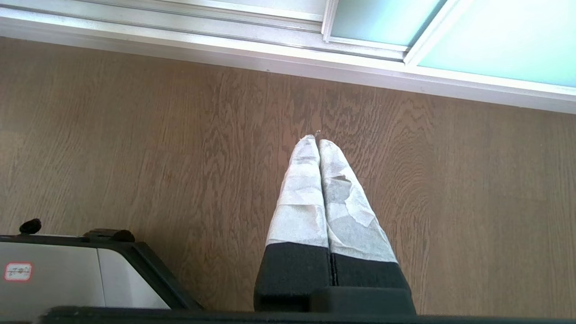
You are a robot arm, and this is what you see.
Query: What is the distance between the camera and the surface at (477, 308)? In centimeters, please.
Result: about 63.8 cm
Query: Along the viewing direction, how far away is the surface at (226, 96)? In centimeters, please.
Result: about 68.1 cm
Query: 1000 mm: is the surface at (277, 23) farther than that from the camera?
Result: no
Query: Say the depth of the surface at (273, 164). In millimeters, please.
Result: about 659 mm
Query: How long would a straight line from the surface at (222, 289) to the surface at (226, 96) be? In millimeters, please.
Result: about 428 mm
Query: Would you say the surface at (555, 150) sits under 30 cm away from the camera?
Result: no
